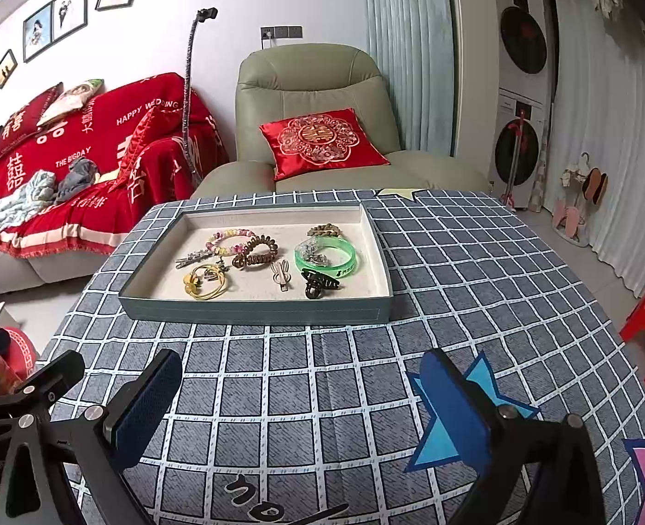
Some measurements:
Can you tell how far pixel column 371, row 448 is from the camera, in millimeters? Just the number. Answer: 169
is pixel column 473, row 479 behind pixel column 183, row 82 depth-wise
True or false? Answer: false
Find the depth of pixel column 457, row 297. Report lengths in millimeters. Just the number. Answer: 296
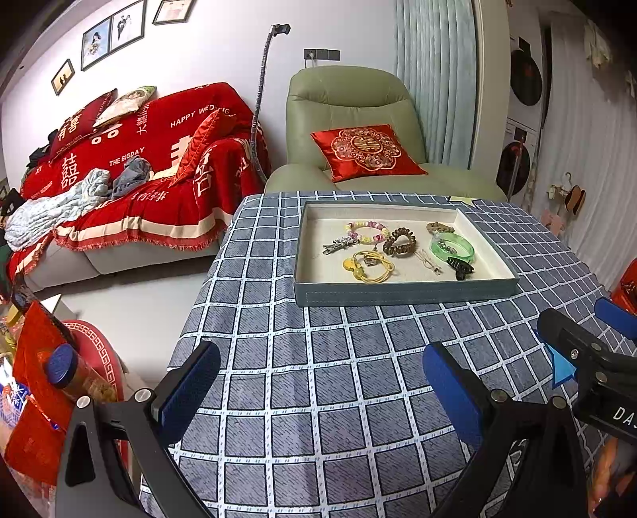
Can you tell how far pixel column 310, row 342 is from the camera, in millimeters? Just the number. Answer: 232
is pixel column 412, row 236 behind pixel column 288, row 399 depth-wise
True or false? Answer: true
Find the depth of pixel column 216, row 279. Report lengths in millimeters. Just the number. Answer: 295
